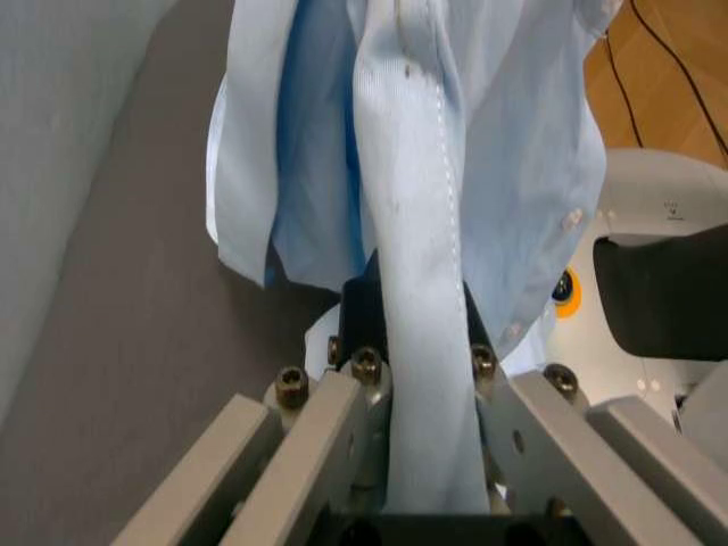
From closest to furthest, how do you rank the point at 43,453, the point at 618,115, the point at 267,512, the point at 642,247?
1. the point at 267,512
2. the point at 43,453
3. the point at 642,247
4. the point at 618,115

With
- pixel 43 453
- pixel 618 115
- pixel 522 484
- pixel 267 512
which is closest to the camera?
pixel 267 512

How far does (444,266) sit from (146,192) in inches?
20.33

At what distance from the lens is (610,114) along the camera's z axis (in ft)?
3.398

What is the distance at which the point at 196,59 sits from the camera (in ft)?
1.951

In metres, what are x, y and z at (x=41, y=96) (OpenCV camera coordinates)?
(-0.383, -0.158, 0.439)

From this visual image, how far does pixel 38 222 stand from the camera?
43.5 centimetres

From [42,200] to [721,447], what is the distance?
0.865 meters

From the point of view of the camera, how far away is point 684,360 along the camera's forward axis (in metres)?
0.530

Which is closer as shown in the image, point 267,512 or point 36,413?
point 267,512

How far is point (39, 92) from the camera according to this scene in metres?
0.436

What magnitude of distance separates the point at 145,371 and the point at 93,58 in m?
0.349

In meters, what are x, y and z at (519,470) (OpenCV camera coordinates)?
(0.037, 0.034, 0.085)

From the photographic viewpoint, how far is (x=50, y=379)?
411 mm

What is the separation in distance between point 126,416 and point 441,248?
0.421 m

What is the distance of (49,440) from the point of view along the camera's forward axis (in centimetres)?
38.6

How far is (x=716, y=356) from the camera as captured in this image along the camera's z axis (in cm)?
50.9

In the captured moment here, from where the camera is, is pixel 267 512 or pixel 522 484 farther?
pixel 522 484

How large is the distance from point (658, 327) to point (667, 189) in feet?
0.712

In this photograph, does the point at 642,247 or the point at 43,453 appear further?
the point at 642,247

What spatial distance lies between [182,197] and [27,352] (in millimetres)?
217

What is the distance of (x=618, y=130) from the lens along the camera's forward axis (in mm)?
1013

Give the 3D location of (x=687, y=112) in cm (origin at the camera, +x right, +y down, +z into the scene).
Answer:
(93.0, -34.0, 104.0)
